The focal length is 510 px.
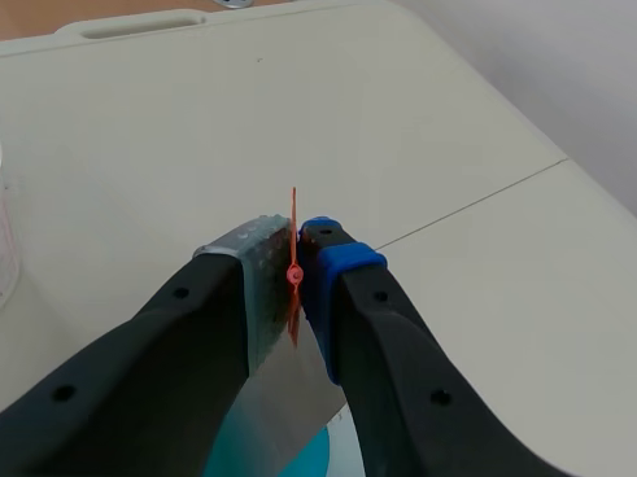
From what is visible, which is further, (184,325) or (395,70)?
(395,70)

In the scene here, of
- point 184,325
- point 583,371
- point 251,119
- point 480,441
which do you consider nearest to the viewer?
point 480,441

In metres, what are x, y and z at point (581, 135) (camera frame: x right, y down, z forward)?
(0.296, -0.116, 0.551)

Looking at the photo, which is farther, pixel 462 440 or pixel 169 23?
pixel 169 23

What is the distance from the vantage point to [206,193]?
0.333 m

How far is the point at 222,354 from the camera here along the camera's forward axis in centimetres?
9.5

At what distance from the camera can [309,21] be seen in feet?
1.536

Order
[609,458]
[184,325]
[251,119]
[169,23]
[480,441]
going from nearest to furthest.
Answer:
[480,441], [184,325], [609,458], [251,119], [169,23]

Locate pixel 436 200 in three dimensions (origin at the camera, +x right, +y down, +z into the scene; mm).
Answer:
(87, -28, 371)

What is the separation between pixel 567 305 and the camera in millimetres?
341

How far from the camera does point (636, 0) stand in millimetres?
454

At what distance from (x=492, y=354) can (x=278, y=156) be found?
0.197 meters

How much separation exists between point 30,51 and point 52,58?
16 mm

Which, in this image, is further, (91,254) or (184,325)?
(91,254)

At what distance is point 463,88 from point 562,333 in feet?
0.802

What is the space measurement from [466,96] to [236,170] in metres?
0.234

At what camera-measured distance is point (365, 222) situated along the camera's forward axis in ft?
1.136

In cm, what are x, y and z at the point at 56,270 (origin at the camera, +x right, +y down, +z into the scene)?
(-14.3, 1.7, 28.3)

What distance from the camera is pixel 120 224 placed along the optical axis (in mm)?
308

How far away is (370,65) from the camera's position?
17.75 inches

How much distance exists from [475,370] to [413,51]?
1.037 feet

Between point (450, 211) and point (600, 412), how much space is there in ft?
0.528

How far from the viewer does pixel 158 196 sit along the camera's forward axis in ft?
1.066
